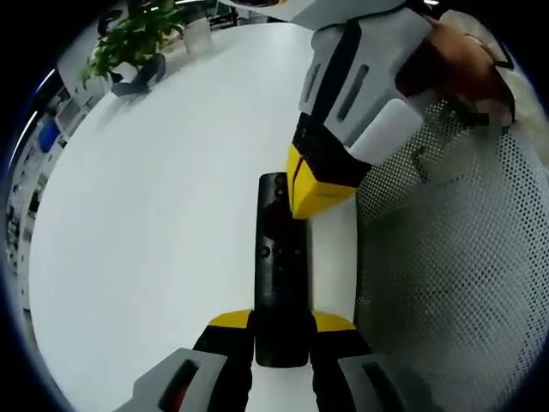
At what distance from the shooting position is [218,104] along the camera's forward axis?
0.710 ft

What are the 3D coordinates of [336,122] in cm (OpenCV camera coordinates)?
(2.1, -3.9, 6.3)

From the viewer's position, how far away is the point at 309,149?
0.088 meters

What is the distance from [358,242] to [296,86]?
254 millimetres

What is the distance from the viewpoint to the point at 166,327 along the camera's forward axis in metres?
0.115

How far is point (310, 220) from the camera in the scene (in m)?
0.151

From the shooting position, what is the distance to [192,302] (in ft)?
0.412

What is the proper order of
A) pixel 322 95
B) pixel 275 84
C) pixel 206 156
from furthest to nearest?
pixel 275 84, pixel 206 156, pixel 322 95

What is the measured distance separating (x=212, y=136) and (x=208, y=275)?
15.8 cm

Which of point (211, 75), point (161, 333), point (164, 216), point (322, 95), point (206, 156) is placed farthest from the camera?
point (211, 75)

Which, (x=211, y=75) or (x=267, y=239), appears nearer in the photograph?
(x=267, y=239)

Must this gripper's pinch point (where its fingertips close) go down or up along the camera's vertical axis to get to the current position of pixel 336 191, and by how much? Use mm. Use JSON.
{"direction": "up", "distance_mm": 64}

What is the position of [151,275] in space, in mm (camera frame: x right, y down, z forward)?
(-124, 52, 131)

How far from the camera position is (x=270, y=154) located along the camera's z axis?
176 millimetres

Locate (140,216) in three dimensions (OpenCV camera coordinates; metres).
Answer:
(-0.156, -0.004, 0.152)

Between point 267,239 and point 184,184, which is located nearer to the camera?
point 267,239

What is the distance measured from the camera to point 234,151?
0.178m

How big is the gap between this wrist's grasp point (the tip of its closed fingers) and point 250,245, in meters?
0.043

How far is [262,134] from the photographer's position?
18.7 cm

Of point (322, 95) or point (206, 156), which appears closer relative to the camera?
point (322, 95)

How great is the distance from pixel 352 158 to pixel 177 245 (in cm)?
15.1

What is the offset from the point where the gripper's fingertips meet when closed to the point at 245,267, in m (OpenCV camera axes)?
(-0.027, -0.013, 0.013)

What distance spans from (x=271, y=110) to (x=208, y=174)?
0.397 feet

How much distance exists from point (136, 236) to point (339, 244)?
200 millimetres

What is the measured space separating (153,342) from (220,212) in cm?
14.8

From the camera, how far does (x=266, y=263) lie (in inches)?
4.56

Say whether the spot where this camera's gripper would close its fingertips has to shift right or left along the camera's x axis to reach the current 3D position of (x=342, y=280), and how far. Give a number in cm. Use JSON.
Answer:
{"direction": "right", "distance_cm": 4.9}
